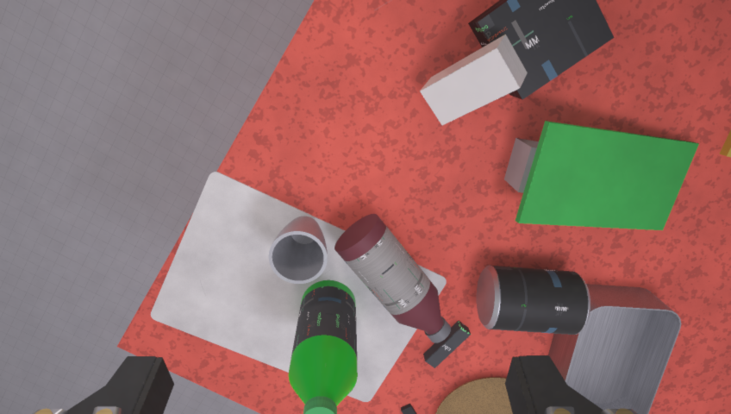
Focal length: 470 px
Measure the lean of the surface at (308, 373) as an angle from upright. 29 deg
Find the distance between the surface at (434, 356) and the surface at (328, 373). 21.1 centimetres
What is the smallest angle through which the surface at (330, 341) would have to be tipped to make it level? 90 deg
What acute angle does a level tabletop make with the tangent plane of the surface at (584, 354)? 0 deg
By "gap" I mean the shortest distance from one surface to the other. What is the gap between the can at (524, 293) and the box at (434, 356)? 3.0 centimetres
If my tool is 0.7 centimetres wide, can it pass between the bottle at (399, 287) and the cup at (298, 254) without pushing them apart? yes
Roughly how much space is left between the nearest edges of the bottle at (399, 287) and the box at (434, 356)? 2.3 centimetres
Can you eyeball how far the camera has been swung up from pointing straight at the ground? 20 deg
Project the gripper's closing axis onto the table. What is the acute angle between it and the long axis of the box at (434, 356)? 49 deg
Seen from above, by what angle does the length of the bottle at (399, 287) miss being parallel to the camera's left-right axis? 53 deg
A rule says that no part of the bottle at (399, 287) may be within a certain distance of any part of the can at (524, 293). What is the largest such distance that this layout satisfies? 3.5 centimetres
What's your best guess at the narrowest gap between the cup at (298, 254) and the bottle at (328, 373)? 3.9 centimetres
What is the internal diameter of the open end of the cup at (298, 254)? 5.3 centimetres
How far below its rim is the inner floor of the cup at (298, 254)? 6.9 centimetres
